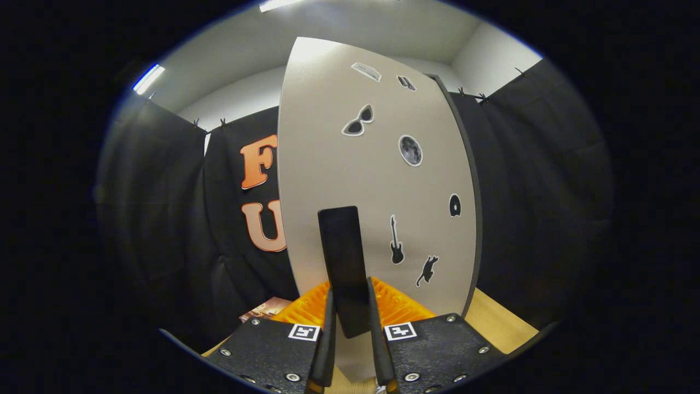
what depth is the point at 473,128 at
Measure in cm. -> It's about 94.2 cm away.
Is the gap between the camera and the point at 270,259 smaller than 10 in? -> No
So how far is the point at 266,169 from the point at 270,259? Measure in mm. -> I get 542 mm.
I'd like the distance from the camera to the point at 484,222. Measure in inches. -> I'd say 36.5 in.
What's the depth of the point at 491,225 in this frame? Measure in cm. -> It's about 92.0 cm away.
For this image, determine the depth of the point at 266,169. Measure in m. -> I'd estimate 0.837 m.
